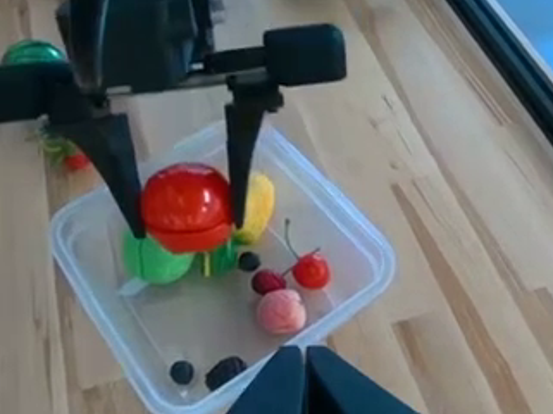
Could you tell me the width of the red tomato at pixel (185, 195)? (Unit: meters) 0.049 meters
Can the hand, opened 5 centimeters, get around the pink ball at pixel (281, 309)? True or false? True
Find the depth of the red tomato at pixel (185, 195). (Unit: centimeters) 31.1 centimeters
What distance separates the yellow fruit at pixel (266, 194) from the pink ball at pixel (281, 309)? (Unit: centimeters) 8.5 centimeters
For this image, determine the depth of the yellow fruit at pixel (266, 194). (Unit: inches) 15.8 inches
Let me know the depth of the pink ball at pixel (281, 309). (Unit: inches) 14.7 inches
